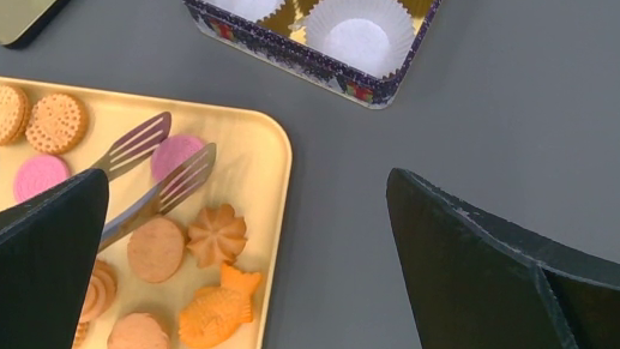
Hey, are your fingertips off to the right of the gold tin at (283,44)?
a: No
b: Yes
a

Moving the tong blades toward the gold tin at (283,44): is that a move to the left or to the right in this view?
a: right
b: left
a

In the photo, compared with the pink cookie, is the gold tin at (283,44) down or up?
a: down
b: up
b

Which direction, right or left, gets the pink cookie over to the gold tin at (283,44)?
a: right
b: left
a

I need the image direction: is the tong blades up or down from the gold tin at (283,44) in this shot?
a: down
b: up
a

